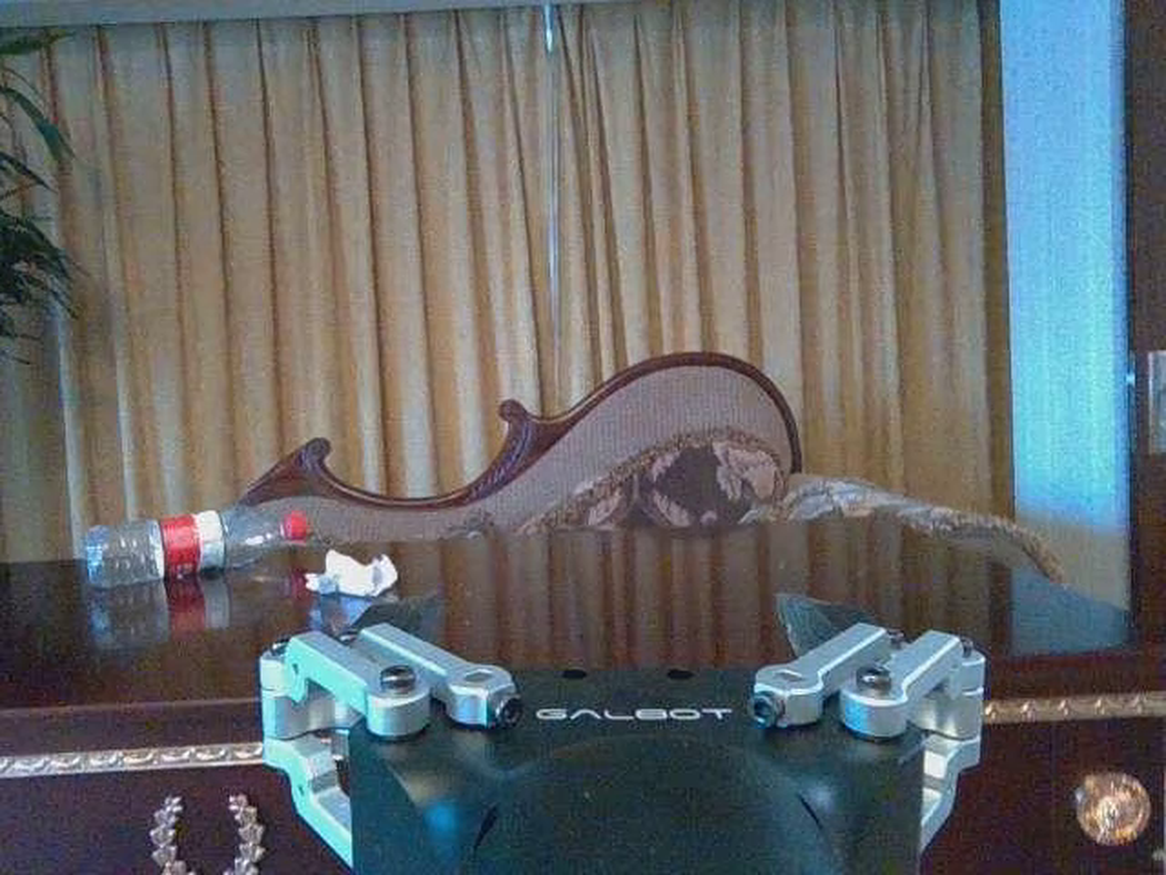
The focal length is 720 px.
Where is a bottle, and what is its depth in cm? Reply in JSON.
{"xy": [135, 551], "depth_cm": 68.5}
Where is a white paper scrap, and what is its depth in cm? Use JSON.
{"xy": [347, 575], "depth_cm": 61.8}
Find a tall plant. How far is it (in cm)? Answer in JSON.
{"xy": [33, 265], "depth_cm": 209.5}
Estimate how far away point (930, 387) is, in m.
2.610
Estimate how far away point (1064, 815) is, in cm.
43.1
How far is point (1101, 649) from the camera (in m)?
0.426
